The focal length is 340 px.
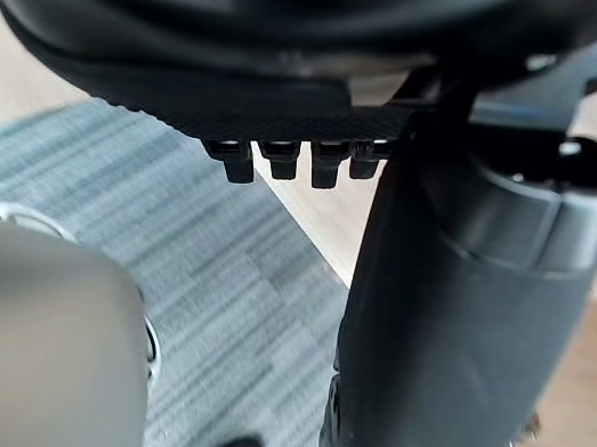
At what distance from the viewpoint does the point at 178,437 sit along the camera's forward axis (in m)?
0.523

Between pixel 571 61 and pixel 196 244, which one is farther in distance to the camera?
pixel 196 244

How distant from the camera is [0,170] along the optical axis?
511 mm

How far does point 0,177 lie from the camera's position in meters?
0.510

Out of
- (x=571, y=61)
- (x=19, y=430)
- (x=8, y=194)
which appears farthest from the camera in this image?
(x=8, y=194)

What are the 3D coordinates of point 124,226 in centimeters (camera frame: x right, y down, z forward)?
(-28.3, 0.5, 55.5)

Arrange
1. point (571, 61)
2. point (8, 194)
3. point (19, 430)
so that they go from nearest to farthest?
point (571, 61)
point (19, 430)
point (8, 194)

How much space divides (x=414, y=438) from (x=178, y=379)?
57.1cm

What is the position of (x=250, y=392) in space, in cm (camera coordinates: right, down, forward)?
(-8.3, 29.2, 57.3)

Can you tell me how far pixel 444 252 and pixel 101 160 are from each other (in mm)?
628

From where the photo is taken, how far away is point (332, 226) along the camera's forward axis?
0.626 metres

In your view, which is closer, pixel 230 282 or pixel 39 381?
pixel 39 381

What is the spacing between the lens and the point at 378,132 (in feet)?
0.230

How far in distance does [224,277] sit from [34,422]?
1.601 ft

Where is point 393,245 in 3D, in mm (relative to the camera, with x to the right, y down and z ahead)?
(14, 3, 51)

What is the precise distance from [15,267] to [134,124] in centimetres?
51.5

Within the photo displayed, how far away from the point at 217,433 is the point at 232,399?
5.5 cm

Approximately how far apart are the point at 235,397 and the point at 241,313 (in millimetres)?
140

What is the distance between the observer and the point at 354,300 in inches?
2.43

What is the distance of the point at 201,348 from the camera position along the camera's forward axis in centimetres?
55.9

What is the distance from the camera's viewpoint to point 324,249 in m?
0.640

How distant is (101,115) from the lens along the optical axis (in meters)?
0.572
